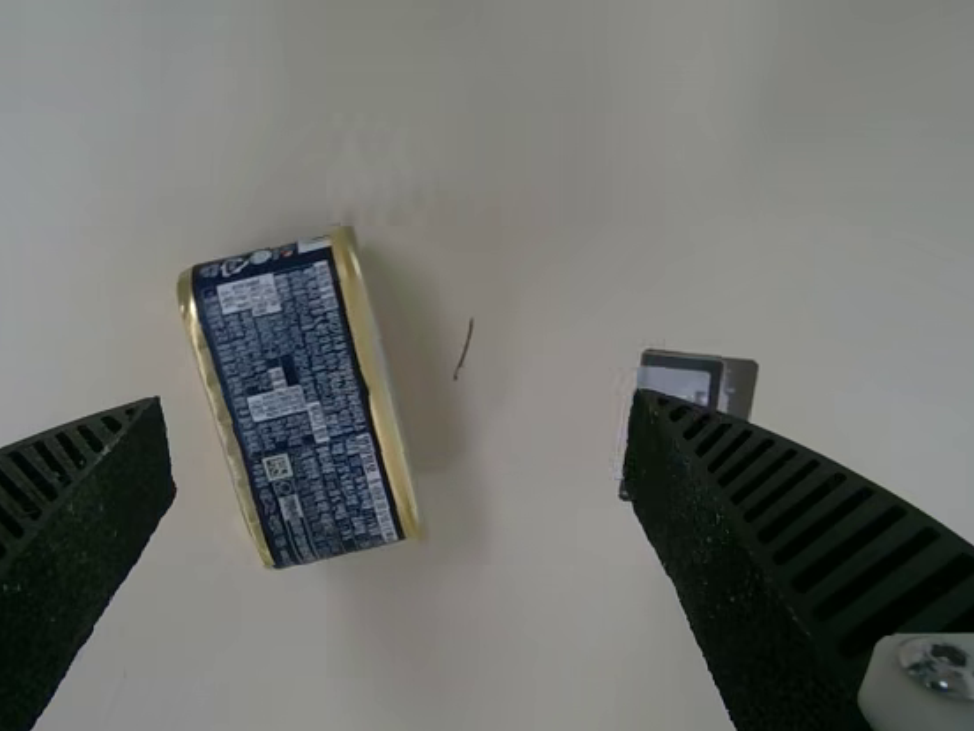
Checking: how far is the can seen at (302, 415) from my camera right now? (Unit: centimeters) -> 19.4
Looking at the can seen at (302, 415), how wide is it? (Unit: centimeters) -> 4.8
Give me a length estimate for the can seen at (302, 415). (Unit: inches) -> 3.6
